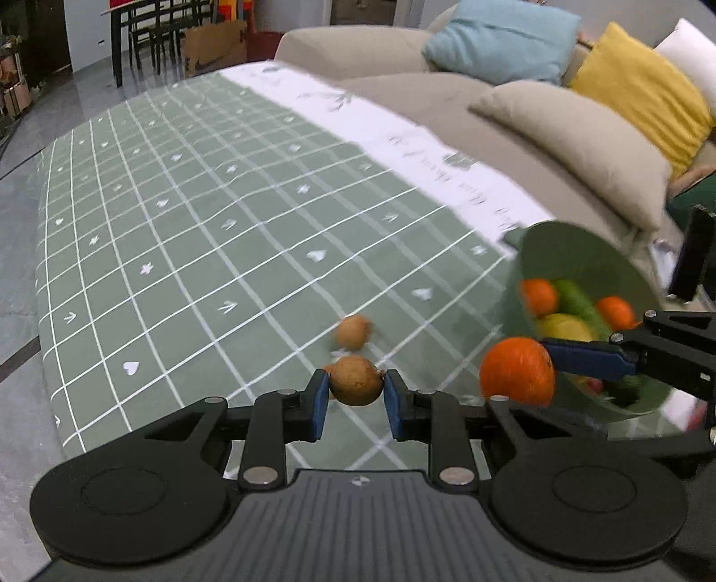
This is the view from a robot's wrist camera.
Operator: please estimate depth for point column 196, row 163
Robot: 39.2 cm.
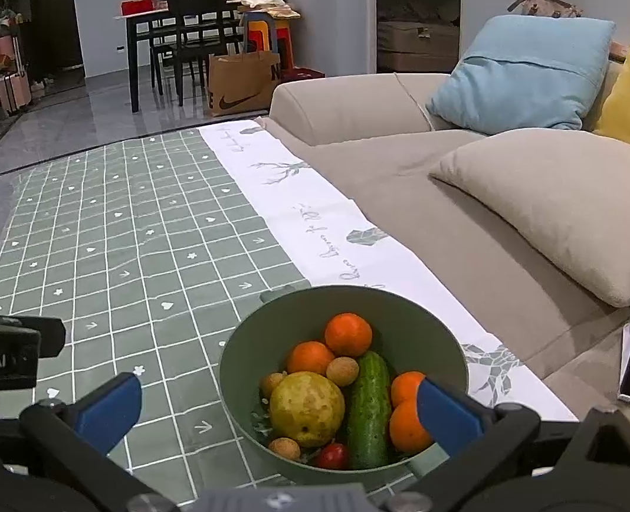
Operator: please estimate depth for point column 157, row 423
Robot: 37.1 cm.
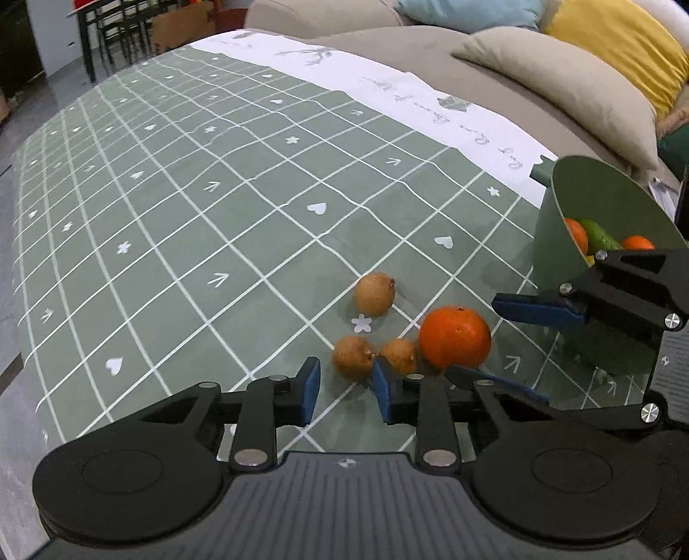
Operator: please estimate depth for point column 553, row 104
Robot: 43.2 cm.
